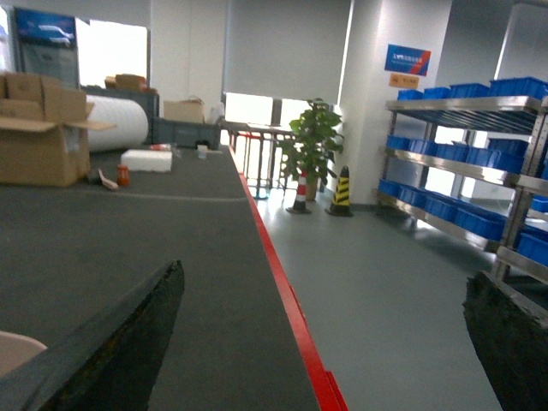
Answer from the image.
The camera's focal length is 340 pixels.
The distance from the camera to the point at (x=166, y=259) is 92.2 centimeters.
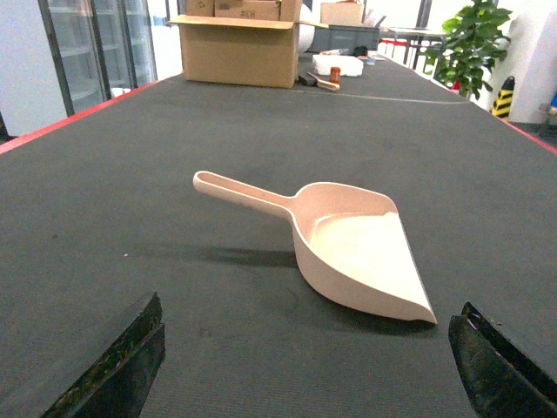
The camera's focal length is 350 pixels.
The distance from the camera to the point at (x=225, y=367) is 30.7 centimeters.
